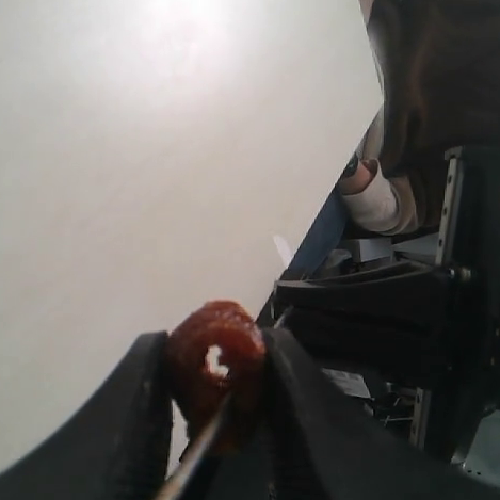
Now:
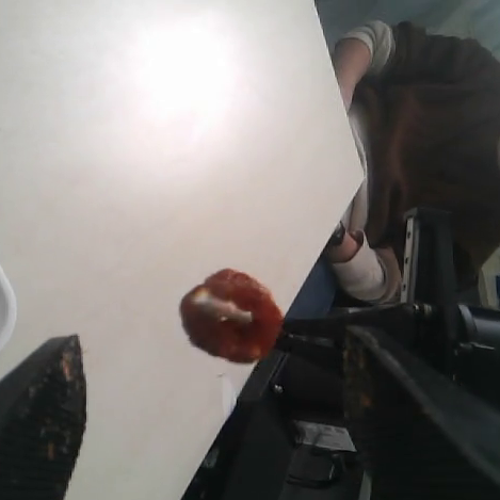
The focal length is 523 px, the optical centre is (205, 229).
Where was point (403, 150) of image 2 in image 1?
[424, 72]
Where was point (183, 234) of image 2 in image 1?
[179, 171]
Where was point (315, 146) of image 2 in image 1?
[329, 67]
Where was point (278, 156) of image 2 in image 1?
[289, 78]
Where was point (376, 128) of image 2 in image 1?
[396, 47]
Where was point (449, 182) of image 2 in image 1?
[472, 107]
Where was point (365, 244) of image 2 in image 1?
[379, 174]
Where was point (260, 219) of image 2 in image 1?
[267, 151]
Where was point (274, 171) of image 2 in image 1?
[283, 96]
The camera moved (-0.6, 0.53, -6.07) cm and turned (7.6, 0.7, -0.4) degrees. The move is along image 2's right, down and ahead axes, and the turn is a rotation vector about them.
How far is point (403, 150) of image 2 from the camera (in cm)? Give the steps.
Same point in image 1: (424, 72)
Lens distortion: small
Without the rotation = (424, 72) rotated by (-7.6, -0.7, 0.4) degrees = (411, 147)
Parallax in x = 411 - 403 = 8 px, too small to triangulate
Depth by eye ≈ 118.0 cm
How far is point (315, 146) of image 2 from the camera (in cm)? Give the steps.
Same point in image 1: (329, 67)
Lens distortion: small
Without the rotation = (329, 67) rotated by (-7.6, -0.7, 0.4) degrees = (319, 142)
Parallax in x = 319 - 315 = 4 px, too small to triangulate
Depth by eye ≈ 74.5 cm
